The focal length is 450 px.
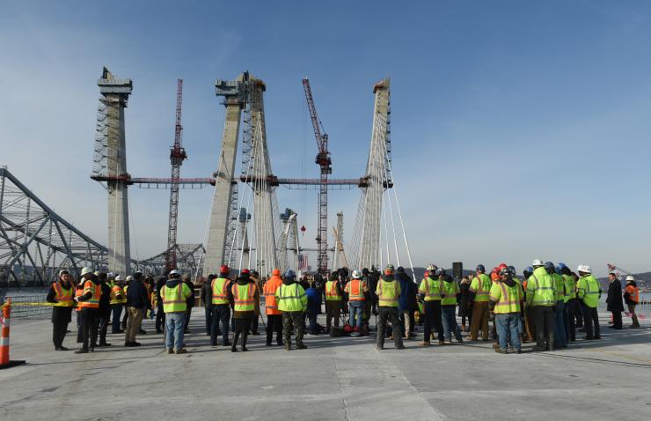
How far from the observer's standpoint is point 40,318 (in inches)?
767

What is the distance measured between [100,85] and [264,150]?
2516cm

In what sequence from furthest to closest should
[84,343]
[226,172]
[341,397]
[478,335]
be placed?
1. [226,172]
2. [478,335]
3. [84,343]
4. [341,397]

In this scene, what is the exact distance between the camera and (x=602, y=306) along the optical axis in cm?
2289

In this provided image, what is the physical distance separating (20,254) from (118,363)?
8580 centimetres

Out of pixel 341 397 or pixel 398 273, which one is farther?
pixel 398 273

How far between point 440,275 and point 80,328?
8450 millimetres

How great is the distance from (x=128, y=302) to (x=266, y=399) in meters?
6.82

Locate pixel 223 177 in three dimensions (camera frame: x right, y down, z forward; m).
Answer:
(-9.57, -3.08, 42.25)

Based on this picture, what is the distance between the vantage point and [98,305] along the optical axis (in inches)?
401

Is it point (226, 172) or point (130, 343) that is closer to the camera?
point (130, 343)

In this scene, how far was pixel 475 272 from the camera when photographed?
12.0 meters

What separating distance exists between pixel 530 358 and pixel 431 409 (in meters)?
4.56

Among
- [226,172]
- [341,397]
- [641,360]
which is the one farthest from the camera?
[226,172]

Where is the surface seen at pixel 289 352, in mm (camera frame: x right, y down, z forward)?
(-760, 3031, 9648)

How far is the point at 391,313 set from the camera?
32.2ft

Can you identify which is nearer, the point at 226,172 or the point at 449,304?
the point at 449,304

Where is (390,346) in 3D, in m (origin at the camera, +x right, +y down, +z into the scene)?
(1.47, 3.10, 10.30)

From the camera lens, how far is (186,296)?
32.0 ft

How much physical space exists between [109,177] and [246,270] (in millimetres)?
47597

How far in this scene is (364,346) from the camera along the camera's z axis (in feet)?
33.7

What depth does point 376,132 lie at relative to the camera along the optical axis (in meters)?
41.7

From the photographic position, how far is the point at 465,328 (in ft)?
45.2
